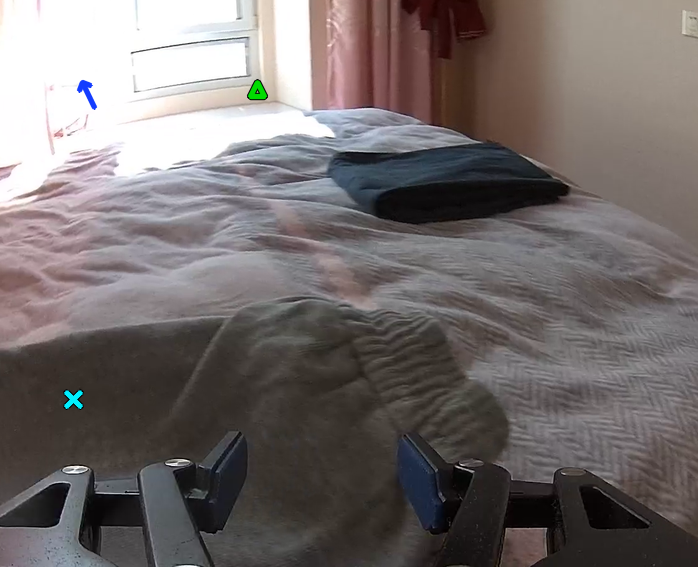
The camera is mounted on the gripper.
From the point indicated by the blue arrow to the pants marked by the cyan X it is 250.3 cm.
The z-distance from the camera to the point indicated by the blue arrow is 205.0 cm.
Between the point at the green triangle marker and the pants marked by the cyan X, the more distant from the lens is the point at the green triangle marker.
